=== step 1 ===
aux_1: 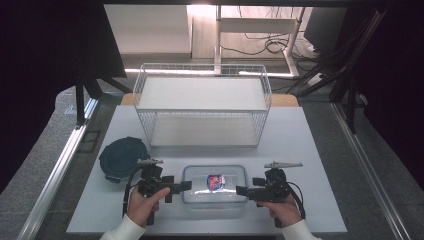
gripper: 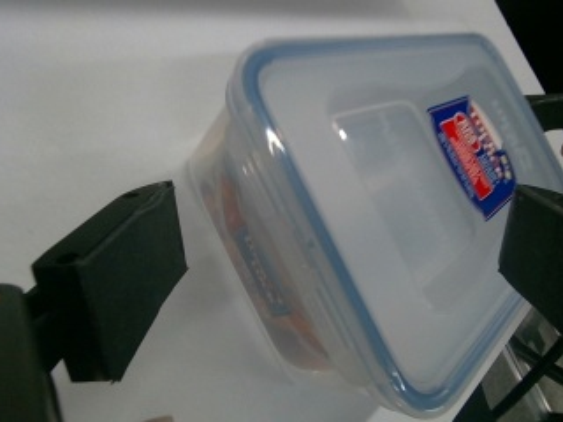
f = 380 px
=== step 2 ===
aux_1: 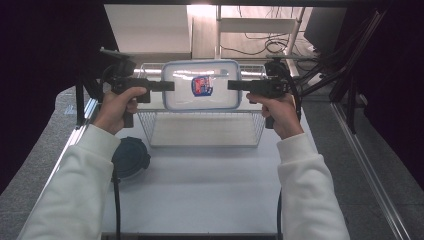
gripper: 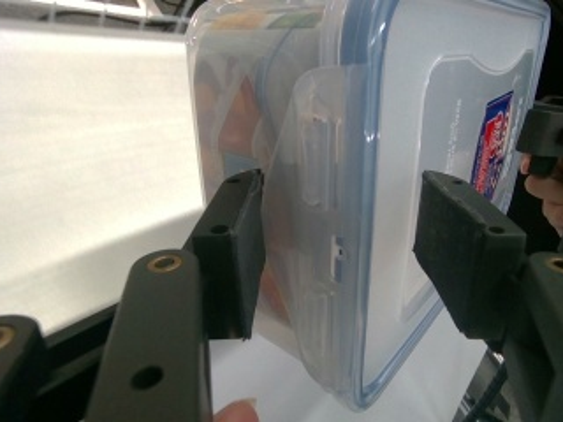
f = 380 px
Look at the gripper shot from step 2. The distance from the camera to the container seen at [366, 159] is 9.5 centimeters.
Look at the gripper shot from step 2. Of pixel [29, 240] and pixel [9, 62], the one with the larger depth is pixel [9, 62].
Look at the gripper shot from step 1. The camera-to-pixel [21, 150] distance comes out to 13.7 centimeters.
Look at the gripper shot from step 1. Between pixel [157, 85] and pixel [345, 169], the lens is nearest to pixel [345, 169].
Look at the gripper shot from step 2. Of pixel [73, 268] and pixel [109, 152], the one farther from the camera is pixel [109, 152].
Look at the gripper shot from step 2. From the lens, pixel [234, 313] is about 8.5 centimeters away.
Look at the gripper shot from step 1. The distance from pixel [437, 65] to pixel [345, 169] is 8.9 centimeters.
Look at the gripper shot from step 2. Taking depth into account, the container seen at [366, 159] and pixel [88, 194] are 34.7 centimeters apart.
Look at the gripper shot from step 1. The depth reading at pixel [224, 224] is 15.1 centimeters.
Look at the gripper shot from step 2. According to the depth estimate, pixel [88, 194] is 37.7 centimeters from the camera.
